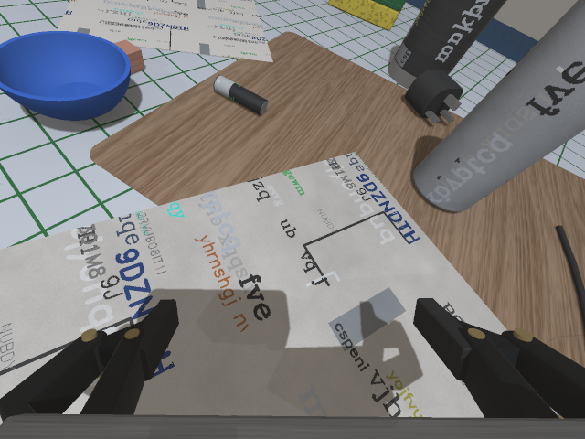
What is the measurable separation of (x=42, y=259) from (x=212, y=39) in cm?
27.6

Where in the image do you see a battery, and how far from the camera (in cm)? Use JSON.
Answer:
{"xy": [240, 95], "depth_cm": 22.8}

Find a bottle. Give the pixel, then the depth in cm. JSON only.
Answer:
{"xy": [441, 37], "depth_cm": 29.6}

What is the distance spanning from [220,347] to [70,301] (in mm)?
78

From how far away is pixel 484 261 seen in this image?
21.8 cm

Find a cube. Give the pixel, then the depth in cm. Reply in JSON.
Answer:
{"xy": [132, 55], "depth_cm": 21.1}

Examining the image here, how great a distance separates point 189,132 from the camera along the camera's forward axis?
0.20 meters

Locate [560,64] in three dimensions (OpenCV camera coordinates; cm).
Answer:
(13.3, -7.9, 15.1)

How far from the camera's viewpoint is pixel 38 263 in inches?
4.88

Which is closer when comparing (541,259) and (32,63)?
(32,63)

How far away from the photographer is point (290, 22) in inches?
14.24

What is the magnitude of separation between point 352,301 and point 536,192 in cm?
24.7

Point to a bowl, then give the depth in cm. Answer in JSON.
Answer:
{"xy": [61, 73], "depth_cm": 18.7}

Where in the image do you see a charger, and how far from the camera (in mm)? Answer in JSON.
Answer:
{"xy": [434, 95], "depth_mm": 285}

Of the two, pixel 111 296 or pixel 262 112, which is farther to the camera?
pixel 262 112

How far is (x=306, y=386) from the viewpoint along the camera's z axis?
0.13 meters

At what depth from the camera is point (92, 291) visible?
0.412 ft

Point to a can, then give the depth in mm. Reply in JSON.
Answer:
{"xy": [543, 101], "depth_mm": 161}

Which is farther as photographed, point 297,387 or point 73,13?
point 73,13

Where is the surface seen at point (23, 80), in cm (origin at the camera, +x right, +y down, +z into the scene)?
(-19.1, -9.8, 16.6)

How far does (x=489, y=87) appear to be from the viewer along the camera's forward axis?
0.41 m

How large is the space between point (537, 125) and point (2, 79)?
327mm

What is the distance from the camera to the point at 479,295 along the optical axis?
199 millimetres
